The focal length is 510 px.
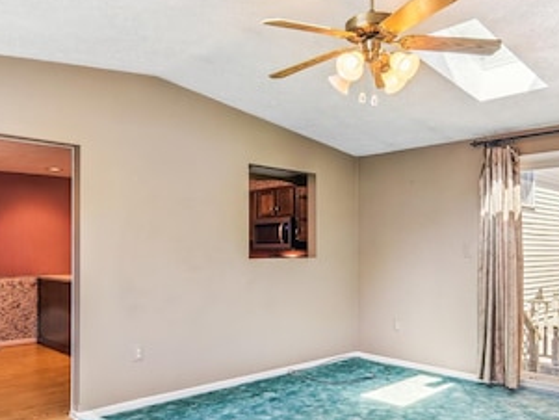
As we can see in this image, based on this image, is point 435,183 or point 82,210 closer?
point 82,210

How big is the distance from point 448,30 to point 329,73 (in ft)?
3.34

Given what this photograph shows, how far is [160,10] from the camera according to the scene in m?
3.30

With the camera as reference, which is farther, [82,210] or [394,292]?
[394,292]

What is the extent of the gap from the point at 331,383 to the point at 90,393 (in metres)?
2.30

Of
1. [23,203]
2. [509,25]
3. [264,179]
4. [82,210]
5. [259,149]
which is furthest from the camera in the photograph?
[23,203]

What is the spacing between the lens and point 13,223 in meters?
7.64

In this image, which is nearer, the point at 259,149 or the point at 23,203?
the point at 259,149

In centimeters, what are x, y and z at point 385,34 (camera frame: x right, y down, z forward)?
(50, -82, 250)

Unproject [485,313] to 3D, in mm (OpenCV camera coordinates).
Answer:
(2044, 1032, 4980)

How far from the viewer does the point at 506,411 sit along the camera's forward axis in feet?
13.6

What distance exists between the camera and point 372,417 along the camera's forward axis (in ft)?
13.2

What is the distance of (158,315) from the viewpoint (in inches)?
180

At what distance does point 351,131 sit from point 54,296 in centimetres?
462

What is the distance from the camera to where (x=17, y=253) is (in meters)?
7.66

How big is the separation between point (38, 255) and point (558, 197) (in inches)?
279

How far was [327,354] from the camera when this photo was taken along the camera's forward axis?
19.7 feet

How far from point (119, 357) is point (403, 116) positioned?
338 centimetres

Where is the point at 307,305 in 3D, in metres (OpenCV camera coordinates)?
(0.32, 1.12, 5.83)

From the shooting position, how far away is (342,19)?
129 inches

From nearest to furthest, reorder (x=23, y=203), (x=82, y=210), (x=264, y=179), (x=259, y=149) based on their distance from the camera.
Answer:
(x=82, y=210)
(x=259, y=149)
(x=264, y=179)
(x=23, y=203)

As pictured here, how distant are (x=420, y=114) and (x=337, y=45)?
154 cm

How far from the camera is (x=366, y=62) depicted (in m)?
2.65
